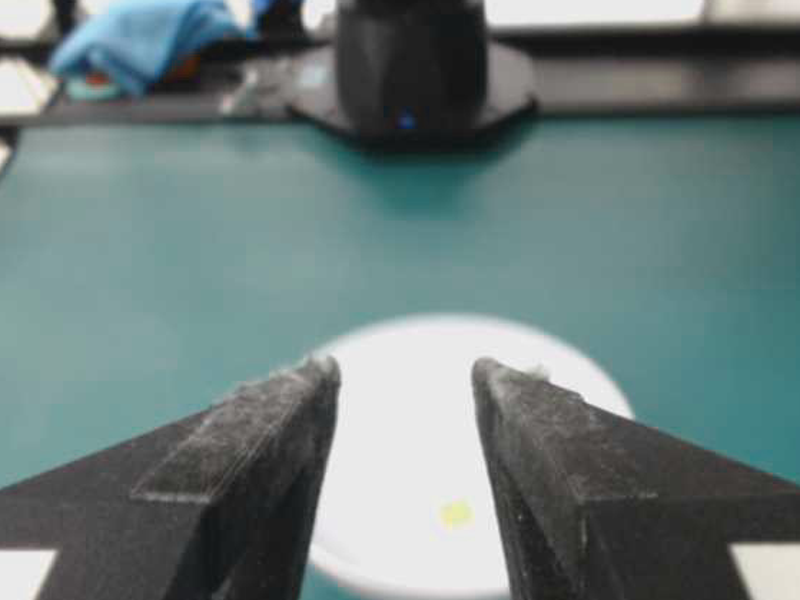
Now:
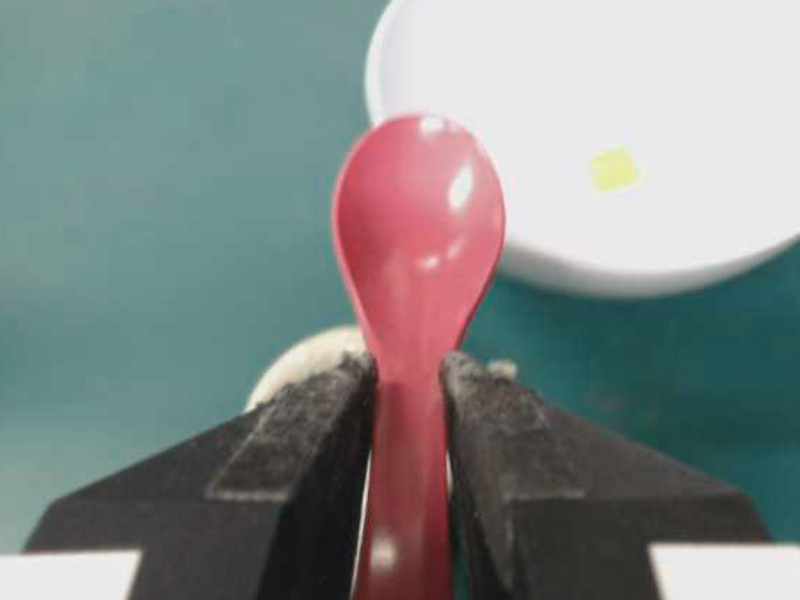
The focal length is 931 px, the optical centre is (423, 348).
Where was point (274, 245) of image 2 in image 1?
hidden
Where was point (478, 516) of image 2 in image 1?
on the gripper
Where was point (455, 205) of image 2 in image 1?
hidden
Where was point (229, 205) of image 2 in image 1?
hidden
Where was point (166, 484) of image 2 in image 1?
on the gripper
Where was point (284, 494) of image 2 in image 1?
on the gripper
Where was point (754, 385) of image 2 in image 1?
out of view
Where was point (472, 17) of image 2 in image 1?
[349, 390]
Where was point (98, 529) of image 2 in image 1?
on the gripper
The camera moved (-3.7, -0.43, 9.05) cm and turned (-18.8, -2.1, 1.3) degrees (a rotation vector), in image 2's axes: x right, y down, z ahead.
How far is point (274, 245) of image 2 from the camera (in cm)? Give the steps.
Same point in image 1: hidden, so can't triangulate
Estimated depth ≈ 32.8 cm
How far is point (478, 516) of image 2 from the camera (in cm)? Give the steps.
Same point in image 1: it moves with the camera, so can't triangulate
Estimated depth ≈ 11.0 cm
